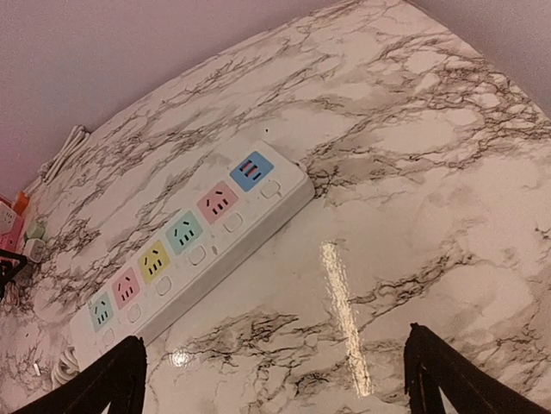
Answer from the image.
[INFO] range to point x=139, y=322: 23 cm
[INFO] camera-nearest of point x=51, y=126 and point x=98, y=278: Point x=98, y=278
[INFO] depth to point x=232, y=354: 22 cm
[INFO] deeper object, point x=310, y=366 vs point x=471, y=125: Point x=471, y=125
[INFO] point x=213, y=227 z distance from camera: 25 cm
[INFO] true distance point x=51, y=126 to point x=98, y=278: 48 cm
